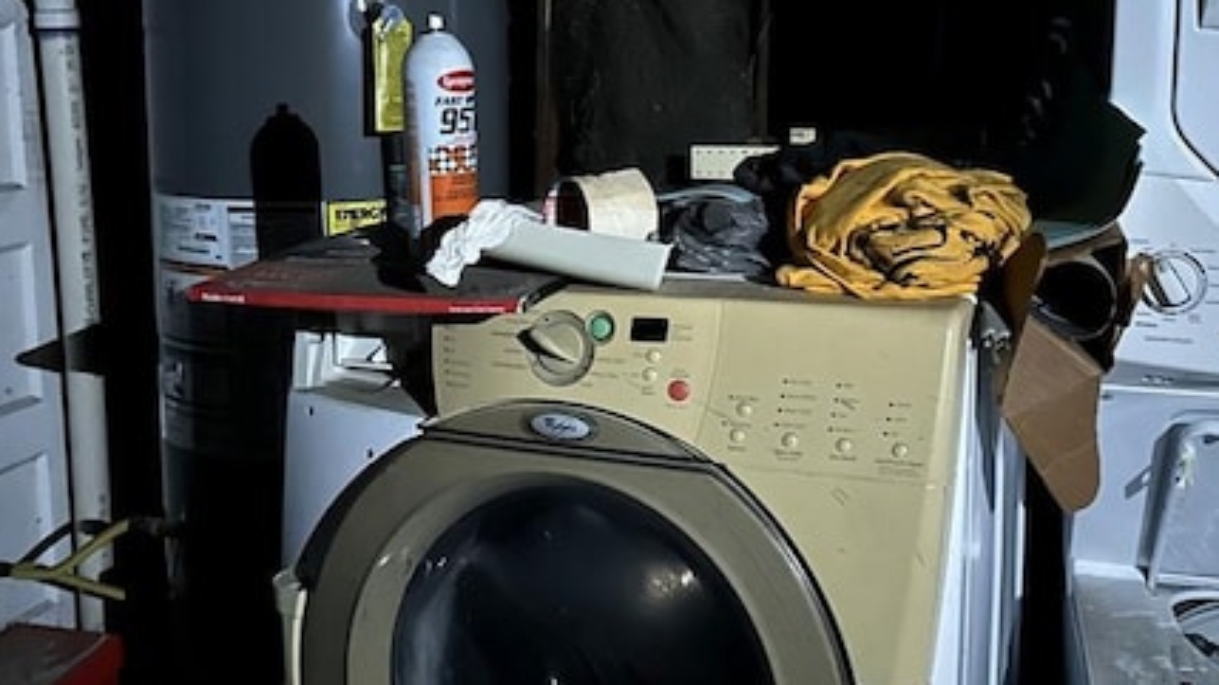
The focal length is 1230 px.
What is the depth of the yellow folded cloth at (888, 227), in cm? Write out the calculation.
Endpoints: (786, 222), (1031, 231)
Actual span: about 24.8 cm
Span in pixels = sqrt((1031 - 786)^2 + (231 - 222)^2) = 245 px
Distance = focal length * actual span / span in pixels = 1230 * 24.8 / 245 = 124.5 cm
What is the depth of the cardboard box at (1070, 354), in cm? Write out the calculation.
Endpoints: (1061, 246), (1070, 516)
Actual span: about 28.5 cm
Span in pixels = sqrt((1070 - 1061)^2 + (516 - 246)^2) = 270 px
Distance = focal length * actual span / span in pixels = 1230 * 28.5 / 270 = 129.8 cm
